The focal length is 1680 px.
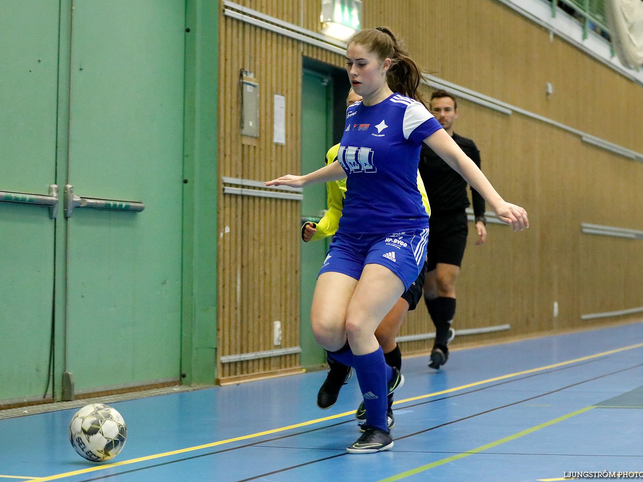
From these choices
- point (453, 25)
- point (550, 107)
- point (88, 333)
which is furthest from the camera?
point (550, 107)

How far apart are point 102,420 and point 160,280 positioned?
205 inches

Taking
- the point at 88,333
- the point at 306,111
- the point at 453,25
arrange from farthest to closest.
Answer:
the point at 453,25
the point at 306,111
the point at 88,333

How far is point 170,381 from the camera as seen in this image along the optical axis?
12.0 metres

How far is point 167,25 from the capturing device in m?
12.1

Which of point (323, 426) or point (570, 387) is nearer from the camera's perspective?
point (323, 426)

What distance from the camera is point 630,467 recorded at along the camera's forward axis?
6269 mm

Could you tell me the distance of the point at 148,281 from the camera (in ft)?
38.3

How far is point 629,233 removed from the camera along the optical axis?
104 feet

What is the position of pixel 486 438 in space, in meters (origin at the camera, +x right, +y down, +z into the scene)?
(0.76, 0.92, 7.79)

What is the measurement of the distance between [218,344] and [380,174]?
16.9 ft

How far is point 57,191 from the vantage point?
10.2 m

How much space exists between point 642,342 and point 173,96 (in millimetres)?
9620

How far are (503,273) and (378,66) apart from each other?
47.3 feet

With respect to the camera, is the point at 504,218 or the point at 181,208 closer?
the point at 504,218

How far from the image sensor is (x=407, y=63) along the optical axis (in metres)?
7.83

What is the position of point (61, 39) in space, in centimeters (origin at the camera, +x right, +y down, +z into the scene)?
(-161, -125, 1038)

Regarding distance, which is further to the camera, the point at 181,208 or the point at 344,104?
the point at 344,104

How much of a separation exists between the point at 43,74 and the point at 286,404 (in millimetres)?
2476

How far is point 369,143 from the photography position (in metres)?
7.14

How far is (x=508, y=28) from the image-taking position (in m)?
21.8

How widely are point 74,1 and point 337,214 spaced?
109 inches

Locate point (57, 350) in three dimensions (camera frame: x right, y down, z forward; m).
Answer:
(-1.61, 0.67, 10.27)
